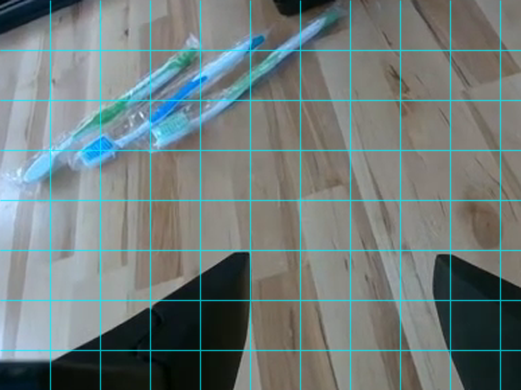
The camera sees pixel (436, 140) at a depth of 0.284 metres.
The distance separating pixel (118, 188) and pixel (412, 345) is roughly 0.257 metres.
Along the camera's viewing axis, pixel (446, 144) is 0.280 metres out.
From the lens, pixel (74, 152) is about 0.395 metres away.
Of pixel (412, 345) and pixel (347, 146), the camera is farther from pixel (347, 146).
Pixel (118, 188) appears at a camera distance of 0.368 metres.
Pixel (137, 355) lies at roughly 0.062 metres from the camera.
